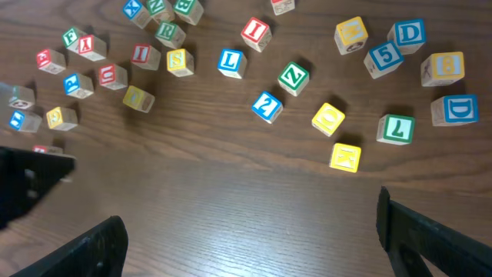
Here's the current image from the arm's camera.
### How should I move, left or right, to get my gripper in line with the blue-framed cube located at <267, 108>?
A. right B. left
A

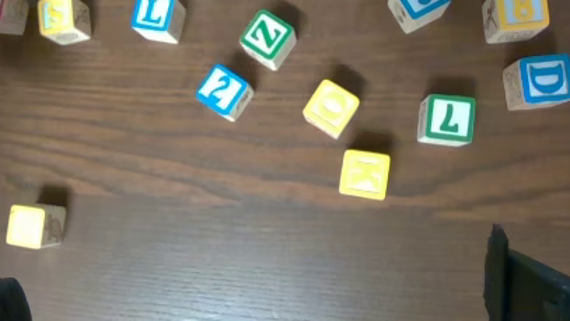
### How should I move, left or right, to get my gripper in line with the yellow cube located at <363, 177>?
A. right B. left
A

